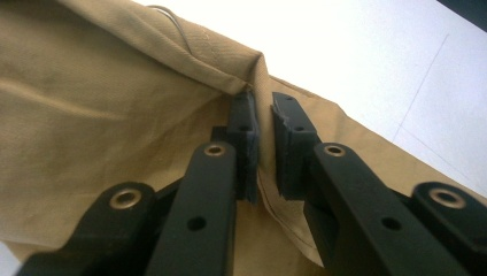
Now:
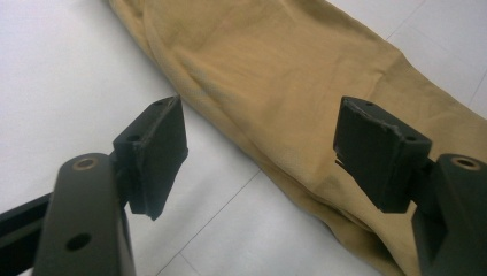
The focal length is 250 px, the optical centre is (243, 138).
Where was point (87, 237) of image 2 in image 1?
on the gripper
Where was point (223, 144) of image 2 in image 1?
out of view
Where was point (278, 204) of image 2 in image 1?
out of view
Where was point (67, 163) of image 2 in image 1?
on the gripper
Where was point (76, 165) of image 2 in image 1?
on the gripper
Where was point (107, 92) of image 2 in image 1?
out of view
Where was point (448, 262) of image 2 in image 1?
on the gripper
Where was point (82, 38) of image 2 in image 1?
out of view
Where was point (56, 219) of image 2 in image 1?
on the gripper
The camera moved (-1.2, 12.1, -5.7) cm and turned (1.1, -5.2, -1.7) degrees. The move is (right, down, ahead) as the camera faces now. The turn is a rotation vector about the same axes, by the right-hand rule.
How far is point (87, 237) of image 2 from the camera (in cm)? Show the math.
Match in image 1: it moves with the camera, so can't triangulate
Depth by eye ≈ 5.2 cm
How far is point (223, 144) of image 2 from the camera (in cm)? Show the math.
Match in image 1: out of view, so can't triangulate
Depth by eye ≈ 16.6 cm
